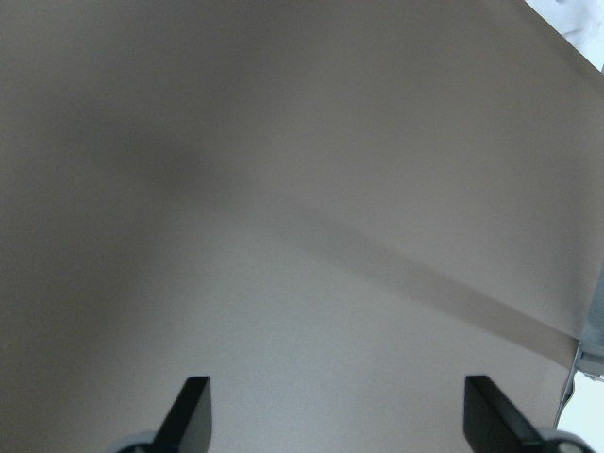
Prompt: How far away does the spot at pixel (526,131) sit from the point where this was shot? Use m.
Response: Roughly 0.453 m.

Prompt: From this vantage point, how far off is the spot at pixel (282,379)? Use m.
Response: Roughly 0.319 m.

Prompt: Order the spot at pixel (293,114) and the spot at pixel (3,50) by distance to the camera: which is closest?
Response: The spot at pixel (3,50).

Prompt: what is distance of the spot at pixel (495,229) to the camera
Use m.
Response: Roughly 0.417 m.

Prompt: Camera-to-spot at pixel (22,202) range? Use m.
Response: Roughly 0.274 m.

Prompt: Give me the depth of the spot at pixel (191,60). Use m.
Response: Roughly 0.333 m.

